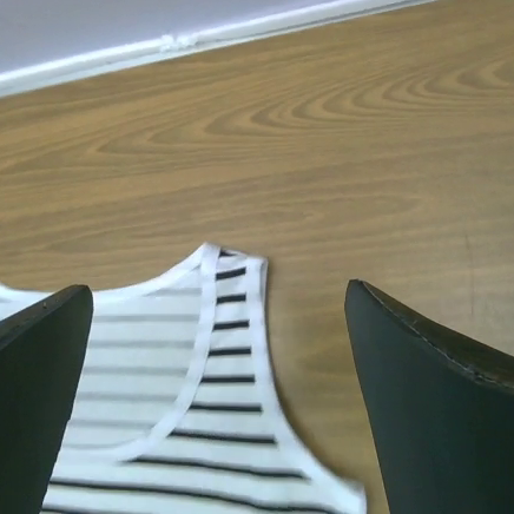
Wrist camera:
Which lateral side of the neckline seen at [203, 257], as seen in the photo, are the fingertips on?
right
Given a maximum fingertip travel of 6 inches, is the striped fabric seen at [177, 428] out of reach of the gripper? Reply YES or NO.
YES
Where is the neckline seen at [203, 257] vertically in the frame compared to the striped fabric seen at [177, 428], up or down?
up
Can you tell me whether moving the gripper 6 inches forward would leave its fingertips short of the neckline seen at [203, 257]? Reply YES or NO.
NO
